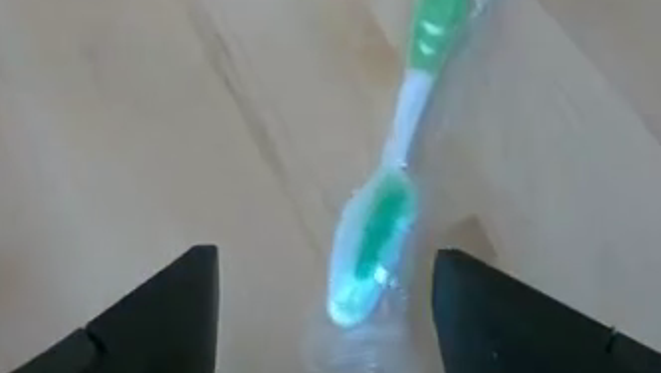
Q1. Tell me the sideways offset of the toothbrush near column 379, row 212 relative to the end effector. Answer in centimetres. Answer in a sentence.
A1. Lining my fingers up with the toothbrush near column 379, row 212 takes a sideways move of 1.3 centimetres to the right.

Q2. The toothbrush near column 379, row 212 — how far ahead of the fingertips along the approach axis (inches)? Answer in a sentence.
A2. Projected onto the approach axis, the distance from the fingertips to the toothbrush near column 379, row 212 comes to 1.1 inches.

